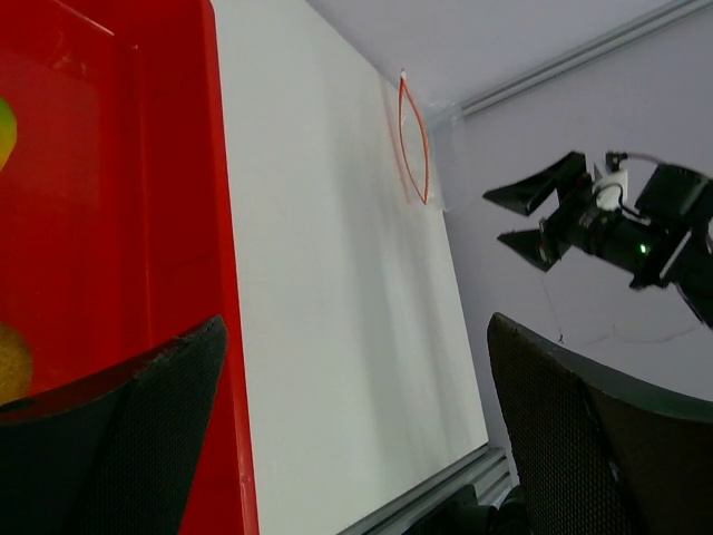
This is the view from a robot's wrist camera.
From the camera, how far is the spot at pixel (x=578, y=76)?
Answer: I'd estimate 88.5 centimeters.
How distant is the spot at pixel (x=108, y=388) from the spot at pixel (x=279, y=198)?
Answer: It comes to 40.3 centimeters.
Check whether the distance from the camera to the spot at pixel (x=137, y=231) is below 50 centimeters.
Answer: Yes.
